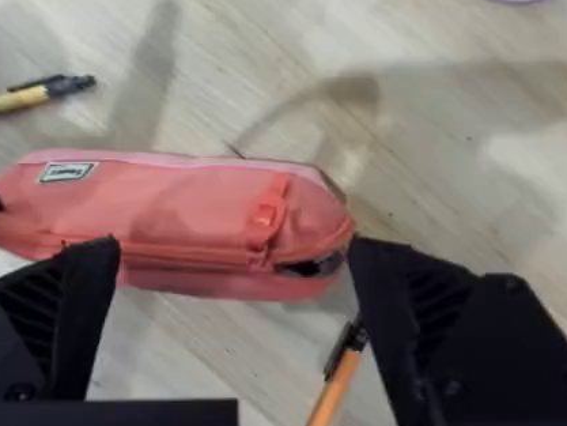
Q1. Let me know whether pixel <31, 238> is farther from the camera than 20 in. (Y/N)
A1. N

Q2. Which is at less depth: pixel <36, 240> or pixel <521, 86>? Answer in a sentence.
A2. Measured from the camera, the closer of pixel <36, 240> and pixel <521, 86> is pixel <36, 240>.

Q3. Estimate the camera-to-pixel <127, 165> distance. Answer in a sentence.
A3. Pixel <127, 165> appears at a camera distance of 11.5 in.

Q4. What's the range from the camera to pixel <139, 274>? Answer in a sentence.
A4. Pixel <139, 274> sits 9.5 in from the camera.

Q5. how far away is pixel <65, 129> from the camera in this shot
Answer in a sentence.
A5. The range from the camera to pixel <65, 129> is 13.2 in.

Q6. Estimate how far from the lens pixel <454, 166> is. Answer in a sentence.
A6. The camera is separated from pixel <454, 166> by 12.4 in.

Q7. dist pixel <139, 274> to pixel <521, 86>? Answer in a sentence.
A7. The distance of pixel <139, 274> from pixel <521, 86> is about 9.4 in.

